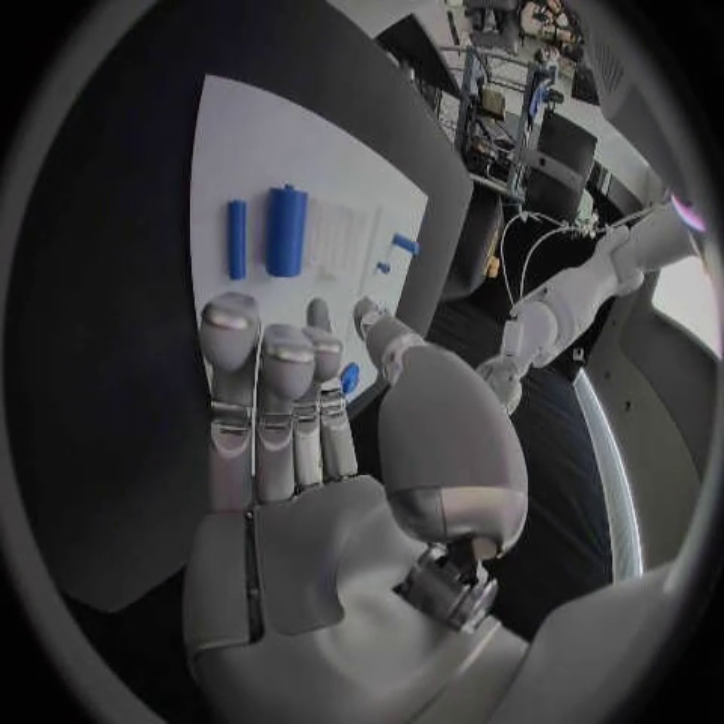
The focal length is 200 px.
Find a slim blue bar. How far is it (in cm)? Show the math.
Pixel: (237, 210)
Endpoints: (236, 201), (236, 279)
Apparent size = 279 - 201 = 78 px
Real size ≈ 5.3 cm
Distance = focal length · real size / apparent size = 200 · 5.3 / 78 = 13.6 cm
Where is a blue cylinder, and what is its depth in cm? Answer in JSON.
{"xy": [287, 207], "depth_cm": 14.0}
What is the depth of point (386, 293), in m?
0.38
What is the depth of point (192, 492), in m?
0.21
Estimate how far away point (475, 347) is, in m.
1.85
